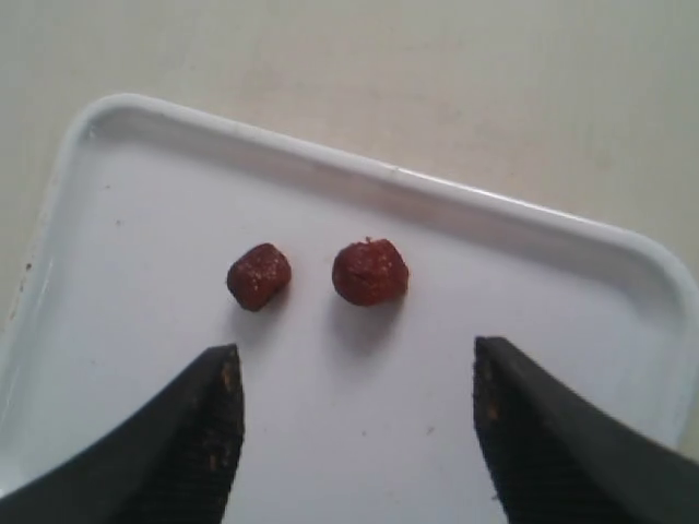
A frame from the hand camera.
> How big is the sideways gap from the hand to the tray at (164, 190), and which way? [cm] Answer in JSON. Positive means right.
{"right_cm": -8.1}
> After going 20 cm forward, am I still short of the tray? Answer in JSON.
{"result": false}
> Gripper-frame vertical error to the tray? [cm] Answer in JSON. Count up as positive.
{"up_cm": 0.9}
